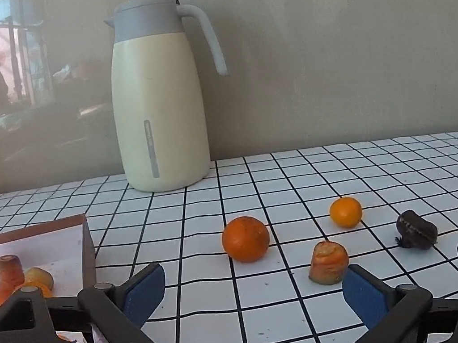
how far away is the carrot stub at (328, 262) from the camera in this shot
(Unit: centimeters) 24.7 centimeters
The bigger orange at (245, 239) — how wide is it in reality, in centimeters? 4.2 centimeters
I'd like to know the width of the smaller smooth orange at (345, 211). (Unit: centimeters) 3.2 centimeters
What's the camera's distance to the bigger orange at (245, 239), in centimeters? 27.8 centimeters
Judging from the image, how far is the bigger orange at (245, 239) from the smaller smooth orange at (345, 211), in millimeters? 106 millimeters
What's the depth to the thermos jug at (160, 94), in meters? 0.404 meters
